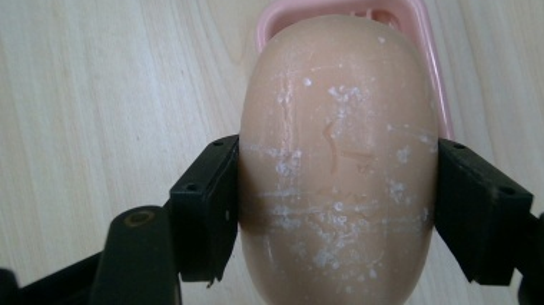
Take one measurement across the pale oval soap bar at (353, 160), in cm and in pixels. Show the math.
Actual span ≈ 4.9 cm
Opposite edges: (239, 160), (435, 160)
Apparent span = 435 - 239 = 196 px
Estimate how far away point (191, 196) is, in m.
0.063
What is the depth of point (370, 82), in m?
0.069
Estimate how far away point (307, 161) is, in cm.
6.9
